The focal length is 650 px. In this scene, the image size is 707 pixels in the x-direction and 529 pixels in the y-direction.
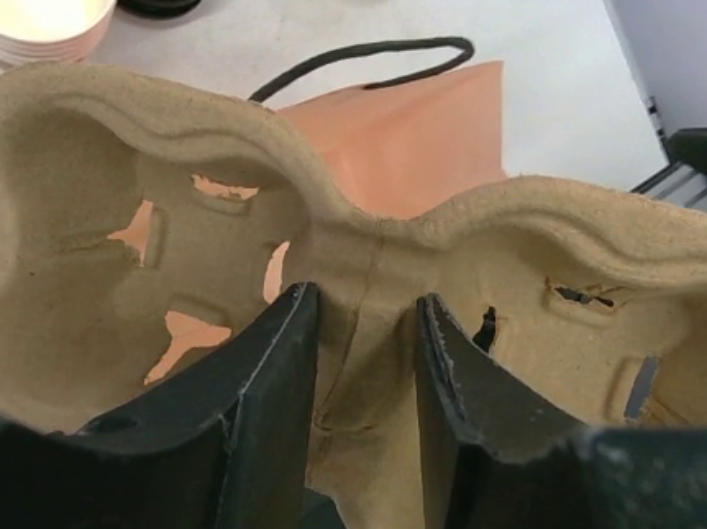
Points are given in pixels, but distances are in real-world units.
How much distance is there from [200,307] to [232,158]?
63 millimetres

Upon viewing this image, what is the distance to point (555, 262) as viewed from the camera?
145 millimetres

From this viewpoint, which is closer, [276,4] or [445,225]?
[445,225]

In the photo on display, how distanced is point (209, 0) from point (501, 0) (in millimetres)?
302

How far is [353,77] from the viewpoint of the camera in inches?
22.56

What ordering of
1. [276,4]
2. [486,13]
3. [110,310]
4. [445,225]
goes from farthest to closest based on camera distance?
[486,13] → [276,4] → [110,310] → [445,225]

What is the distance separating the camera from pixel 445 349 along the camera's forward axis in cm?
10.2

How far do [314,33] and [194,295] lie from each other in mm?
419

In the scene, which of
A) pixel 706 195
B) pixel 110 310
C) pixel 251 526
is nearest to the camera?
pixel 251 526

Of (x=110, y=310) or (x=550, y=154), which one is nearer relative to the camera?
(x=110, y=310)

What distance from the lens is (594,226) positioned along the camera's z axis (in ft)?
0.43

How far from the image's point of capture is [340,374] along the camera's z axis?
0.15 meters

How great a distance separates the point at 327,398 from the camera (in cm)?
15.2

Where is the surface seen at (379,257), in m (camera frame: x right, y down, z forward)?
(0.006, -0.002, 0.144)

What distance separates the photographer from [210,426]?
0.228 ft

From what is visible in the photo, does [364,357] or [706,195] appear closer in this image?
[364,357]

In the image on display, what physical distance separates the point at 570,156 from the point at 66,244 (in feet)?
1.95

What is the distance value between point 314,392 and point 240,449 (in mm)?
64

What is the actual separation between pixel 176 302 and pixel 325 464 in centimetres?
7.2

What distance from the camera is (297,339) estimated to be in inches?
4.46

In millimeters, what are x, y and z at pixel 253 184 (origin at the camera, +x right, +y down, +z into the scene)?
(-25, -20, 165)

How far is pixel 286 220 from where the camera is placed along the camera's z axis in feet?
0.59

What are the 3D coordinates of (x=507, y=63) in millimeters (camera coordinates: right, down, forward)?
(159, -207, 645)
